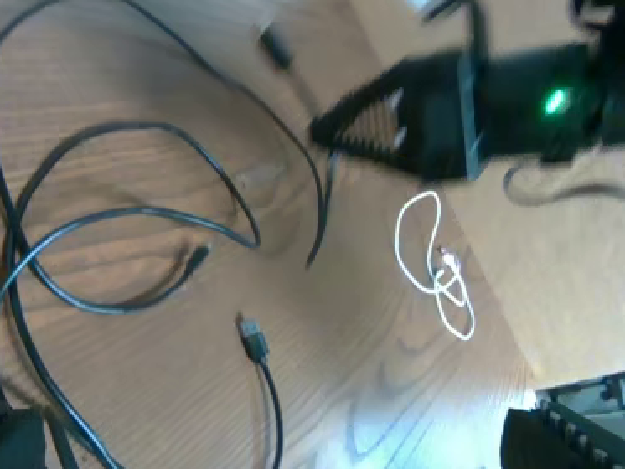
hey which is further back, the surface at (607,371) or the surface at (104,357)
The surface at (607,371).
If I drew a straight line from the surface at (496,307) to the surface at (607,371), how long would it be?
201 mm.
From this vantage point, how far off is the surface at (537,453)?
99 mm.
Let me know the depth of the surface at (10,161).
307 mm.
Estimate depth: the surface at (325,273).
542 mm.
